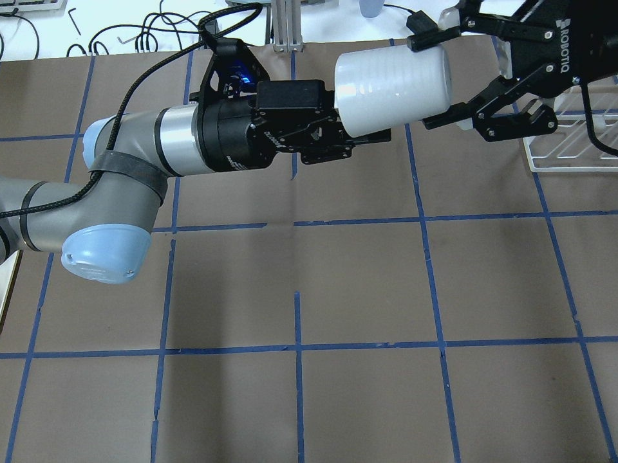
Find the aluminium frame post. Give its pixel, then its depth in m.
(287, 17), 0.979 m
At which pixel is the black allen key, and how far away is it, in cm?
(69, 12), 129.0 cm
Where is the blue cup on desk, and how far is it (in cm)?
(370, 9), 119.0 cm
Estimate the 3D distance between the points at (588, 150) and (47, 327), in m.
1.106
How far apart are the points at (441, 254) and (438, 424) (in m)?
0.295
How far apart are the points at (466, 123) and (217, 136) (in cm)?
22.8
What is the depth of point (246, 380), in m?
0.769
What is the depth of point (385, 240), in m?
0.862
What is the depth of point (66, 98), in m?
1.046
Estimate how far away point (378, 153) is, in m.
0.943
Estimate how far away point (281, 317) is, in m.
0.807
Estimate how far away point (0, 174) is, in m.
0.980
